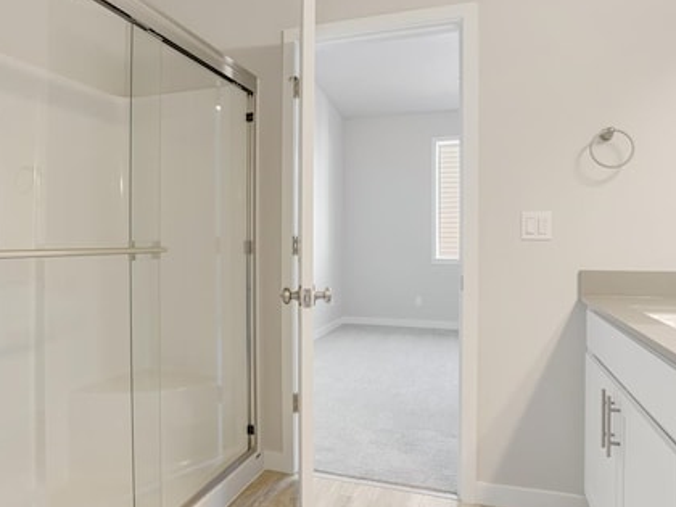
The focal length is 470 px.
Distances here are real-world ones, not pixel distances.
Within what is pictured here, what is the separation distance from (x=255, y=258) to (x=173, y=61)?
3.09ft

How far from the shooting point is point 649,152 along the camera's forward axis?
70.2 inches

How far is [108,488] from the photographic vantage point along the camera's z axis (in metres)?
1.83

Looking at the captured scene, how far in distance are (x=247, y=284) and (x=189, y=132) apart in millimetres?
748

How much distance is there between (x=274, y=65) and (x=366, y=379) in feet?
8.20

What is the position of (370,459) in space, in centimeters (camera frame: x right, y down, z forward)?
(17, 103, 239)

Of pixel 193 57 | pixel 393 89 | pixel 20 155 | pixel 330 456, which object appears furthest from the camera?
pixel 393 89

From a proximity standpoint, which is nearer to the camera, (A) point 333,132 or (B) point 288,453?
(B) point 288,453

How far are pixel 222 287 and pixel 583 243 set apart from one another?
1.58 metres

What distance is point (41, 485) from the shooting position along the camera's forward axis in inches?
70.6

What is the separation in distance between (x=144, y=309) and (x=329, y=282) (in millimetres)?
3813

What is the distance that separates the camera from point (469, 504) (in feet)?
6.53

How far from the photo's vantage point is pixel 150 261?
204 cm

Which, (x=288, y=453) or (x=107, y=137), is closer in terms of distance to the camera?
(x=107, y=137)

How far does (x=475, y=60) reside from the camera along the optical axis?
6.38 feet

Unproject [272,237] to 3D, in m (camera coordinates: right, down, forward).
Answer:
(-0.31, -0.08, 2.33)

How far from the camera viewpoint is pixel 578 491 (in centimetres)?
189

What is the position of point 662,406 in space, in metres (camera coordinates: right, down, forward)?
(0.74, 0.35, 1.06)

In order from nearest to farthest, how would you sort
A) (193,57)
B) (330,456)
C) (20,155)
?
(20,155) → (193,57) → (330,456)

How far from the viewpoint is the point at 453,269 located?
582 cm

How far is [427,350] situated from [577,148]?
10.7ft

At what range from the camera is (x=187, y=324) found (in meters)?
2.16

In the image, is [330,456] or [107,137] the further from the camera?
[330,456]
